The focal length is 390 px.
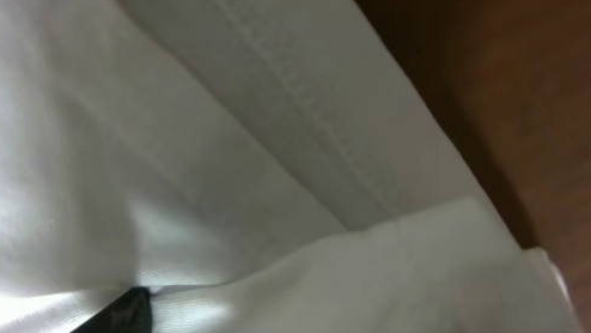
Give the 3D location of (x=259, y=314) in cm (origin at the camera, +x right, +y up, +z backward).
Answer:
(-0.8, -3.4, -8.8)

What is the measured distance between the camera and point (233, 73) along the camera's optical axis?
0.222 ft

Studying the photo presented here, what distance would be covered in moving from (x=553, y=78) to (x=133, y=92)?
0.246 feet

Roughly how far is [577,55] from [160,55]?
7.2 centimetres

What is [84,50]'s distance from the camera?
64 mm

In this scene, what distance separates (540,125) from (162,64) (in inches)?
2.77

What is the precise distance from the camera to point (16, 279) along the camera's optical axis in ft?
0.263

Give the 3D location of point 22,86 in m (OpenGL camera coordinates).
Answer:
(-0.048, 0.014, -0.065)

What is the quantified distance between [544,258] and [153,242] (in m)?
0.086

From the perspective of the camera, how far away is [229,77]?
6.8 centimetres

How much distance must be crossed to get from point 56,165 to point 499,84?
0.084 meters

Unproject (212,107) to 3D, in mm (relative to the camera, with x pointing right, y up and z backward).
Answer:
(-15, 11, -70)

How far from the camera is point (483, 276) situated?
8.7cm

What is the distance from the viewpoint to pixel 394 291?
0.277 feet

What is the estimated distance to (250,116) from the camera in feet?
0.232

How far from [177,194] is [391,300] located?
0.051m

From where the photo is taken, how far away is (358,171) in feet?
0.251

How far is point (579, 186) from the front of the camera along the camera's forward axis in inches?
3.22
